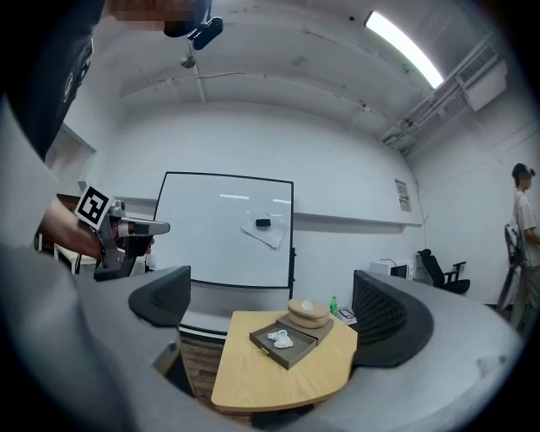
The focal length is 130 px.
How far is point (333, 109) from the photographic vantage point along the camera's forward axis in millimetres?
1614

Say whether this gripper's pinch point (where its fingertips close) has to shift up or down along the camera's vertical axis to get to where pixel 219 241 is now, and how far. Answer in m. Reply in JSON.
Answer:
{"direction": "down", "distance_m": 0.168}

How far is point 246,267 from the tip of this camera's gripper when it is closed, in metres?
0.91

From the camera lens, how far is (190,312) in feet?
3.32

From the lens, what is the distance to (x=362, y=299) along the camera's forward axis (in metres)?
0.07

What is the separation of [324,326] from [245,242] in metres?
0.74

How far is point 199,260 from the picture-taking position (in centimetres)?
87.9

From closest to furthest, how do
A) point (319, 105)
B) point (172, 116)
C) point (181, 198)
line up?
point (181, 198)
point (172, 116)
point (319, 105)

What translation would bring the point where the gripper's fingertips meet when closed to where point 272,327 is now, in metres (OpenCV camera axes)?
(0.018, 0.527, 0.409)

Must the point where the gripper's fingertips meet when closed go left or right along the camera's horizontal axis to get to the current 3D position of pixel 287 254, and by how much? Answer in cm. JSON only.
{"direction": "right", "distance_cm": 14.6}

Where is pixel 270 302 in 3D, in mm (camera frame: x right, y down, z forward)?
(5, 916, 1150)

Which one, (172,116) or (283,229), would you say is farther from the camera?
(172,116)

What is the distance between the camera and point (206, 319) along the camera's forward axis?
3.344ft

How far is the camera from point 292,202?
1097 millimetres

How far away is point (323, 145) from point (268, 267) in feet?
5.51

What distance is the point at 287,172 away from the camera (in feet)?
4.46

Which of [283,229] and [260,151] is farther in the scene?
[260,151]

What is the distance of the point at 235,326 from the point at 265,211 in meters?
0.81

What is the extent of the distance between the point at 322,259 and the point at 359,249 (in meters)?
0.58

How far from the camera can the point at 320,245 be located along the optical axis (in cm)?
139.3

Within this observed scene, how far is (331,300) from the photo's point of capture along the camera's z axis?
1.24 metres

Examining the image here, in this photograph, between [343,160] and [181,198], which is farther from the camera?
[343,160]

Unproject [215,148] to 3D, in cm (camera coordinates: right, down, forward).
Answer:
(-62.6, -74.2, 131.0)

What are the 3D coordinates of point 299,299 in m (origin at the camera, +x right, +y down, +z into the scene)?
(0.164, 0.490, 0.629)

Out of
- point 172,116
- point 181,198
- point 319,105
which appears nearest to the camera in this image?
point 181,198

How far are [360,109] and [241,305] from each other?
309.2 cm

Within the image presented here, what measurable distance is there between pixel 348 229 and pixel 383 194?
0.85m
